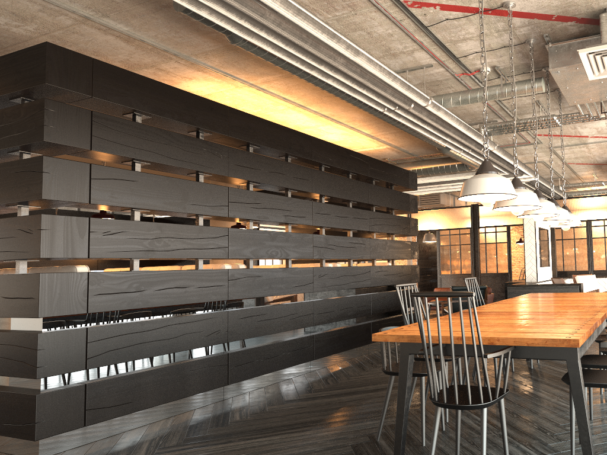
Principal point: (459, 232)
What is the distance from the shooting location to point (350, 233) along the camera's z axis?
21.8 feet

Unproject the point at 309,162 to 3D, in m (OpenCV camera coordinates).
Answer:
(-1.80, -0.84, 5.88)

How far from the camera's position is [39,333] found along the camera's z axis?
3.17 m

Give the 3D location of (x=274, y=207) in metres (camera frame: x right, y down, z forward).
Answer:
(-1.95, -0.27, 5.18)

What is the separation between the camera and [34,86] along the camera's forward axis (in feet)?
10.9

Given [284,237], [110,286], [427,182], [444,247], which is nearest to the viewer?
[110,286]

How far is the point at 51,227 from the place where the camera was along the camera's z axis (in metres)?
3.26

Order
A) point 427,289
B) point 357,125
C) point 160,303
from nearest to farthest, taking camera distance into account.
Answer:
point 160,303, point 357,125, point 427,289

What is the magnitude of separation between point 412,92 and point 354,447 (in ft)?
9.59

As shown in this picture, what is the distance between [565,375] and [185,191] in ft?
11.3

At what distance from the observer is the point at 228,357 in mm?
4537

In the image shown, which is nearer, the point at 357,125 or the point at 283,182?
the point at 283,182

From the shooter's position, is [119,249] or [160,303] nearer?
[119,249]

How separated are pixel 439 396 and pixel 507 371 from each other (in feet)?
1.26

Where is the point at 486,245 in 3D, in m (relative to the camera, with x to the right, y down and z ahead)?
(0.75, 0.36, 13.73)

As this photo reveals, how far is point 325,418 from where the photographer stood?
12.7ft

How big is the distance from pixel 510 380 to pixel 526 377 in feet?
0.63

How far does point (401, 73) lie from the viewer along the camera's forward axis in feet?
16.0

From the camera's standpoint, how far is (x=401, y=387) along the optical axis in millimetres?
2956

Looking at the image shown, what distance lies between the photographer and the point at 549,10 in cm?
381

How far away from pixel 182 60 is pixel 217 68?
0.95 ft

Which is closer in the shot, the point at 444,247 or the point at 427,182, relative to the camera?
the point at 427,182

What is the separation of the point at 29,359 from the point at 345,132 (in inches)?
180
